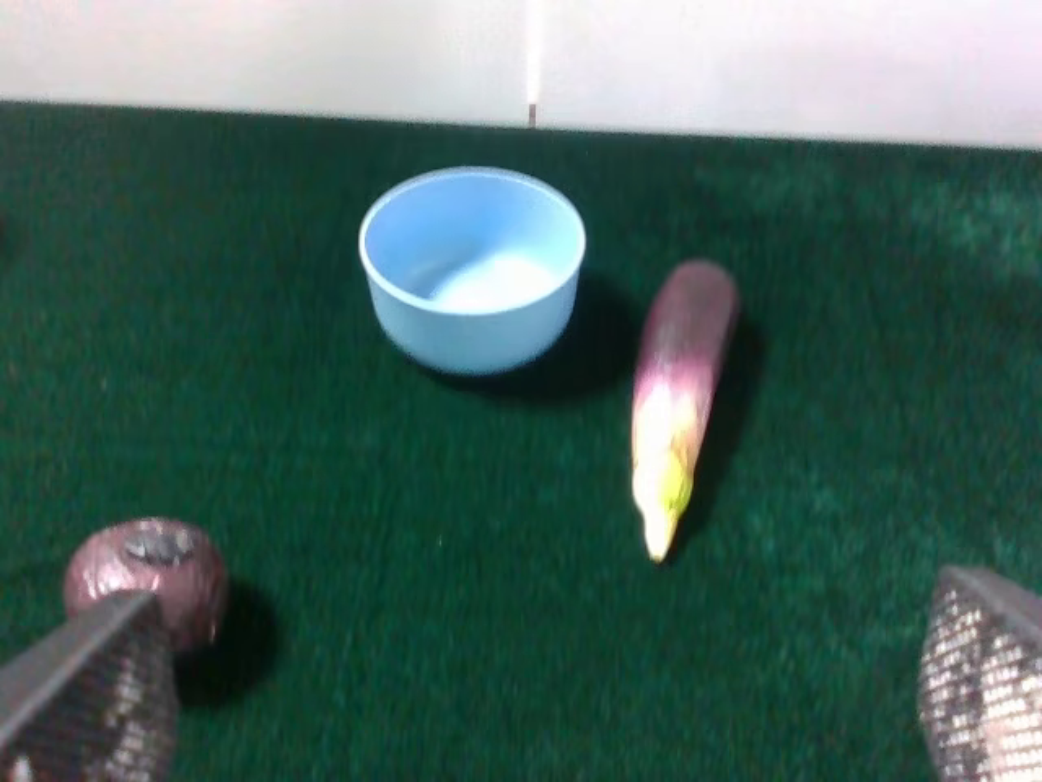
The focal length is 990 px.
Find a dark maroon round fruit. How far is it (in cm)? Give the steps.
Location: (168, 557)
Opposite edges: (77, 551), (224, 602)
Span in pixels = sqrt((224 - 77)**2 + (602 - 551)**2) = 156 px
True span ~ 5.8 cm
Distance from the camera = focal length * true span / span in pixels = 990 * 5.8 / 156 = 36.8 cm
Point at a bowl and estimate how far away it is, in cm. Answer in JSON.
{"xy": [472, 253], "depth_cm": 56.9}
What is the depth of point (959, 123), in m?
0.683
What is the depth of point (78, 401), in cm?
49.8
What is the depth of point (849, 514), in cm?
46.5
